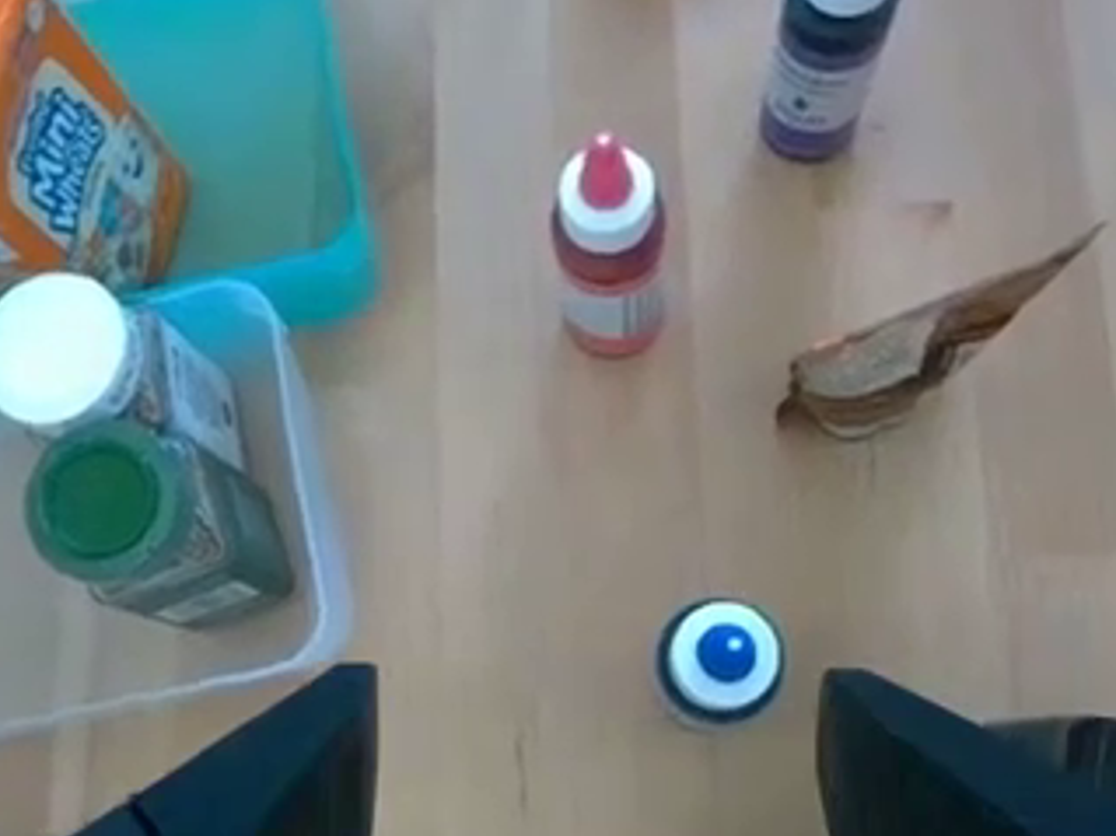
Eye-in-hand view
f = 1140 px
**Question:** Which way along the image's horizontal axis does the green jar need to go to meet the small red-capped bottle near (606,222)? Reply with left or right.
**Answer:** Right.

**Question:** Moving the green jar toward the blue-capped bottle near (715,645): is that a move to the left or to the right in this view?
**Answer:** Right.

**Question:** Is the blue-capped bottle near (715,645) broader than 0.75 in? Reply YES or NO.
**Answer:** YES.

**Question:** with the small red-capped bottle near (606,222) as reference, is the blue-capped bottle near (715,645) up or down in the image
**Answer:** Down.

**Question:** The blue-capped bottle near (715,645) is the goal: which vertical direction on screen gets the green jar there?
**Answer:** Down.

